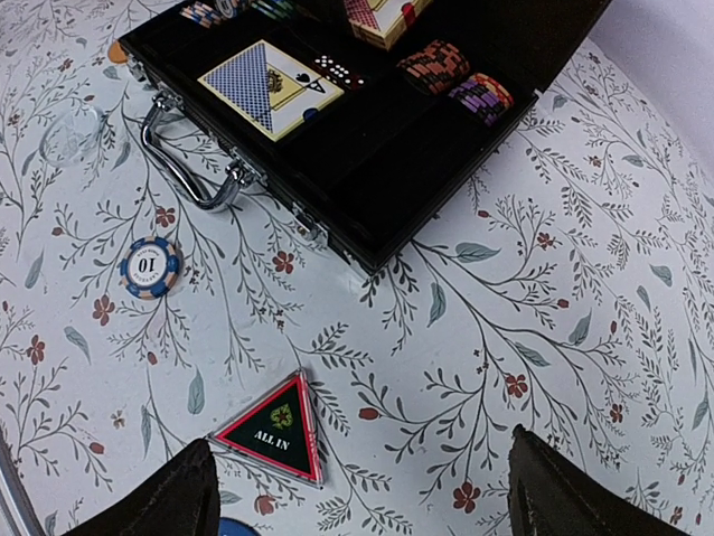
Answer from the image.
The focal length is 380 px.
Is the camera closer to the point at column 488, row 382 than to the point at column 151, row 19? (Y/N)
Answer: Y.
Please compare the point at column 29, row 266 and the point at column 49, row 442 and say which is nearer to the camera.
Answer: point at column 49, row 442
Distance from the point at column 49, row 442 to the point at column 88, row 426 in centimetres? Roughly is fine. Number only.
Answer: 4
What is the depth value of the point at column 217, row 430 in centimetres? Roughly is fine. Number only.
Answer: 19
